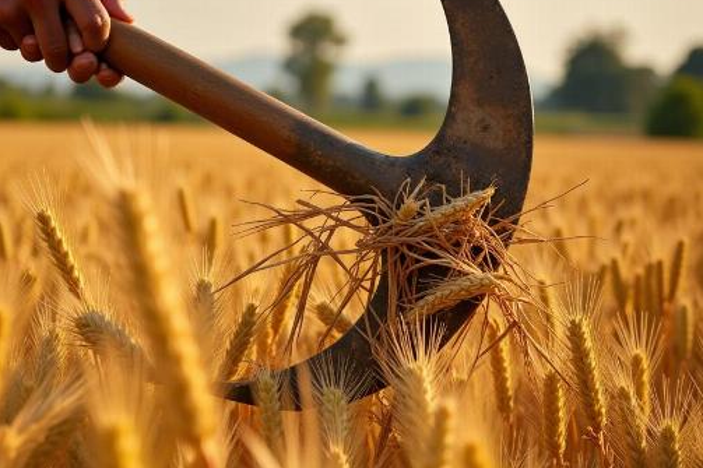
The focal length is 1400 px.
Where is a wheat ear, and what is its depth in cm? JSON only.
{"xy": [165, 320], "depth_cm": 55.0}
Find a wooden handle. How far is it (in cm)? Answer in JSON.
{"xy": [243, 111], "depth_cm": 80.3}
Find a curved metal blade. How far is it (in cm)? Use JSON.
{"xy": [457, 144], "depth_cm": 81.9}
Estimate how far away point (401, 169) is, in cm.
81.0
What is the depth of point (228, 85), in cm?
80.8
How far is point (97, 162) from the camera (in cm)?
57.6
